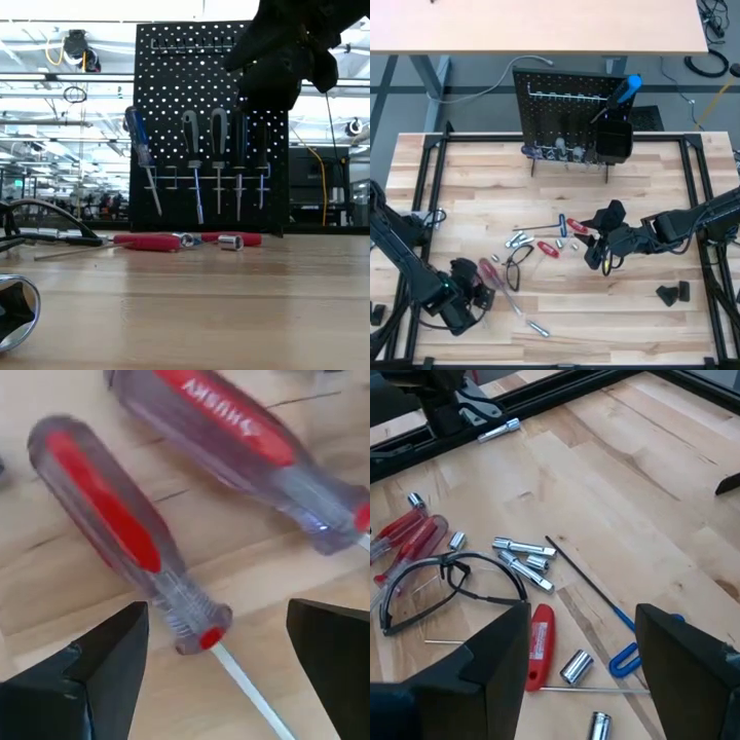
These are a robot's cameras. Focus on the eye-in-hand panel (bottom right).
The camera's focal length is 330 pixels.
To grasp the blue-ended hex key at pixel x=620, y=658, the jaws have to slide right.
